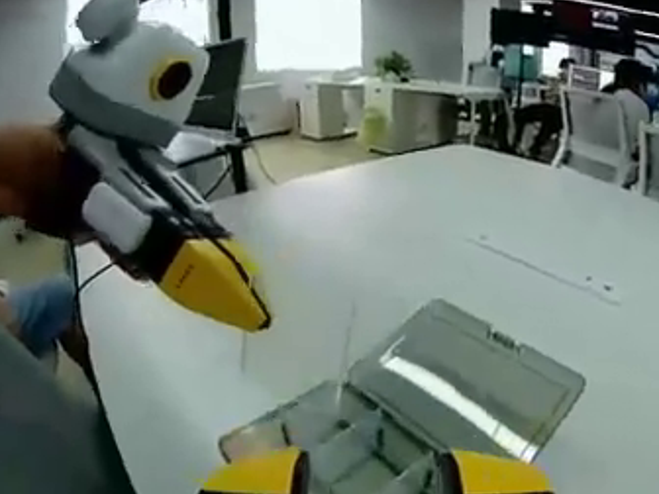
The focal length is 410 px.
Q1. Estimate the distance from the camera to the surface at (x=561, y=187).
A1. roughly 0.93 meters

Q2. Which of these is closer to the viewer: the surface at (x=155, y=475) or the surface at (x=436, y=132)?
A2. the surface at (x=155, y=475)

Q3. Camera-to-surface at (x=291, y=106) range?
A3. roughly 5.21 meters

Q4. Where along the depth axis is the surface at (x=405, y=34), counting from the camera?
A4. roughly 5.61 meters

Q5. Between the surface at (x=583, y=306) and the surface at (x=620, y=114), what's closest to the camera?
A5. the surface at (x=583, y=306)

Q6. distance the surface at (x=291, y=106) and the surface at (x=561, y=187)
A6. roughly 4.73 meters

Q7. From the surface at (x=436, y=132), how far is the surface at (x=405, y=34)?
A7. roughly 2.19 meters

